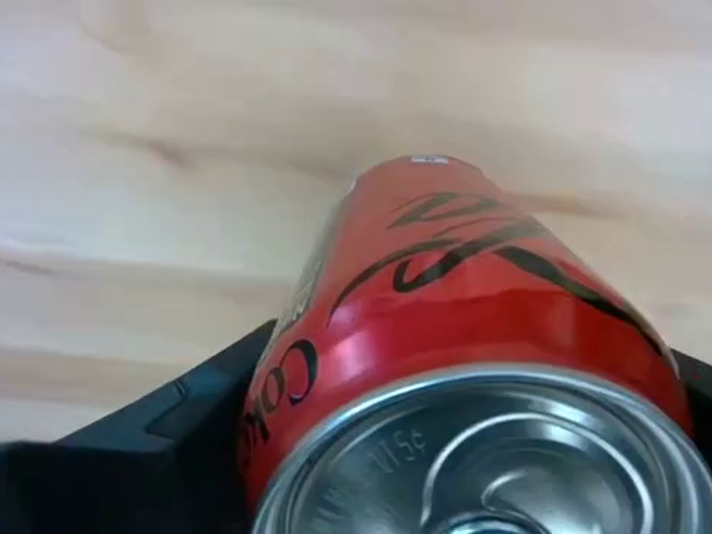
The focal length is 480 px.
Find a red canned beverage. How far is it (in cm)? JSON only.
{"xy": [466, 401], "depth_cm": 5.5}
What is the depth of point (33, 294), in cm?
18.9
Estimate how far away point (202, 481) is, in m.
0.064
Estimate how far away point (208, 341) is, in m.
0.194
